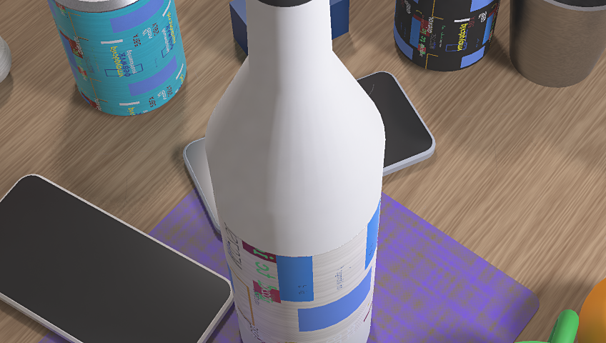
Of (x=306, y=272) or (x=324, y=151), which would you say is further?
(x=306, y=272)

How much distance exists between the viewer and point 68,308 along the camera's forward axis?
0.579 metres

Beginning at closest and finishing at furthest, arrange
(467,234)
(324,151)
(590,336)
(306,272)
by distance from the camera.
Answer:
(324,151) < (306,272) < (590,336) < (467,234)

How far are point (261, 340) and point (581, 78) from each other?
288mm

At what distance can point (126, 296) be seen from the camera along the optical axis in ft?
1.910

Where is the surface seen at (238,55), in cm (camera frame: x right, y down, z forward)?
(-4.4, -7.9, 68.7)

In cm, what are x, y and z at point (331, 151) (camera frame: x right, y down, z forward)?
(1.1, -0.8, 39.1)

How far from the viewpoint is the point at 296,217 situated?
1.330ft

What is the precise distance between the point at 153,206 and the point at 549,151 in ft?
0.827

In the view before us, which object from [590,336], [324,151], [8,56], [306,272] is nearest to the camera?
[324,151]

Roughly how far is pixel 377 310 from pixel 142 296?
136mm

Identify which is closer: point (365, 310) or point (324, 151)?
point (324, 151)

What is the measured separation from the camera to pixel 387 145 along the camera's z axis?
0.634 m

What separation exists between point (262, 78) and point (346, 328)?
0.623 ft

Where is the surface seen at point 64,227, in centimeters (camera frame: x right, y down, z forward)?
(-14.4, 3.4, 60.8)

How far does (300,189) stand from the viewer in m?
0.397

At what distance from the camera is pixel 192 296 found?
581 mm

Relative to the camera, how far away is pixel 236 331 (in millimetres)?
578

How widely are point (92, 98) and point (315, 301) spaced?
25.1 cm

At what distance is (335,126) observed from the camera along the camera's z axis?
15.25 inches

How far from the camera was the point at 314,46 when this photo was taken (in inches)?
13.99

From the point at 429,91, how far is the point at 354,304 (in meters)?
0.214
